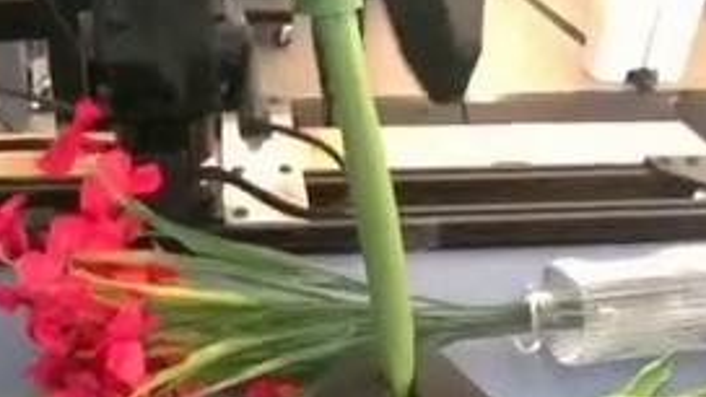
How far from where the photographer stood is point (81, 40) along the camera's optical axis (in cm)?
77.6

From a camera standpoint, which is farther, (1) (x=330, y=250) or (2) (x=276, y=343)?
(1) (x=330, y=250)

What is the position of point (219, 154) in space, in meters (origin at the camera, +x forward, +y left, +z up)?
(0.514, 0.082, 0.027)

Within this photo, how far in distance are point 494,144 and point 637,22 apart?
8.691ft

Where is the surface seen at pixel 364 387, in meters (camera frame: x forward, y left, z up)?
(0.091, -0.001, -0.021)

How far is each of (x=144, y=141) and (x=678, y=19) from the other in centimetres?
293.9

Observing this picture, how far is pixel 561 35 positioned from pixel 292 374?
11.262 feet

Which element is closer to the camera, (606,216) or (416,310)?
(416,310)

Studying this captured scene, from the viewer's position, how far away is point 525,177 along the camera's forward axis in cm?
55.7

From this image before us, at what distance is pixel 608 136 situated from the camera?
0.667 meters

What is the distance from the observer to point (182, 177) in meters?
0.465

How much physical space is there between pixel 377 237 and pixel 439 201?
453 millimetres

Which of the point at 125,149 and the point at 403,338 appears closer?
the point at 403,338

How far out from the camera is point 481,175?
56.0 centimetres

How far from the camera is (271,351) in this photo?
36.5 cm

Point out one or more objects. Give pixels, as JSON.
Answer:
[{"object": "clear vase", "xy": [642, 304]}]

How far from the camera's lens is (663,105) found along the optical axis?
9.773ft

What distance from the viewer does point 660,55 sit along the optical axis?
3.111 metres
